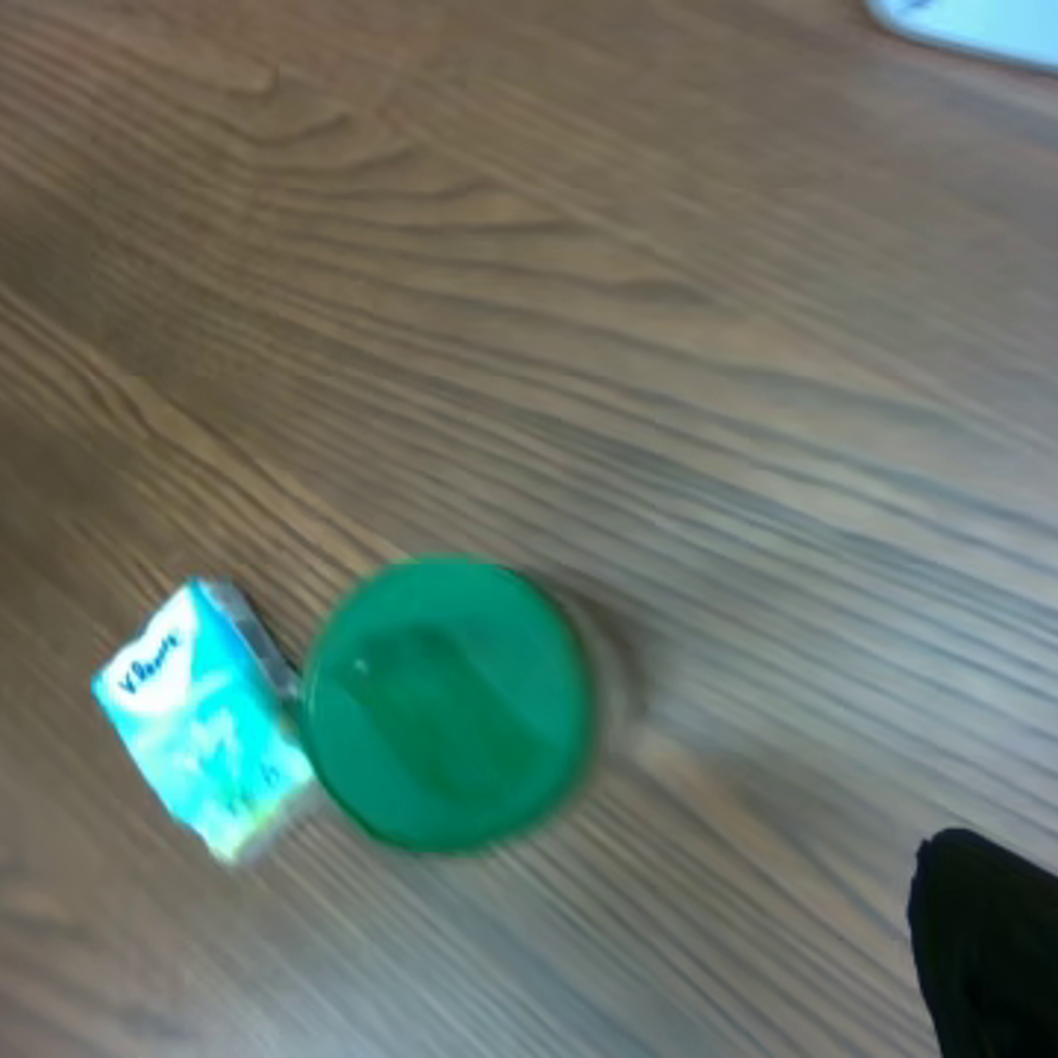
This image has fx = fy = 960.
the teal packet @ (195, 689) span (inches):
3.0
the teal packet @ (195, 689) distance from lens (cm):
28.9
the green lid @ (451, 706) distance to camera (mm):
208
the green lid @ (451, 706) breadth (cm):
6.7
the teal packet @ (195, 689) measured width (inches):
2.1
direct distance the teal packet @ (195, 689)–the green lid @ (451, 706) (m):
0.113
